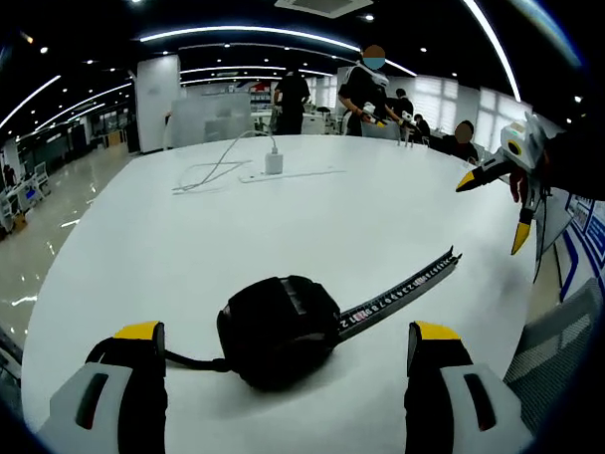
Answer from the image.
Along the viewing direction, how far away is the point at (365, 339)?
0.178 meters
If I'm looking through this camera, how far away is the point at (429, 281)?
0.227 meters
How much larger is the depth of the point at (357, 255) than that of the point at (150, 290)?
0.089 meters
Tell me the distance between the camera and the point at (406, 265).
0.272 meters
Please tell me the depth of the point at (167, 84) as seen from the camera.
2.907 meters
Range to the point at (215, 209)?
0.363 meters
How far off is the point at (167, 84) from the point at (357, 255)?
4.868 meters
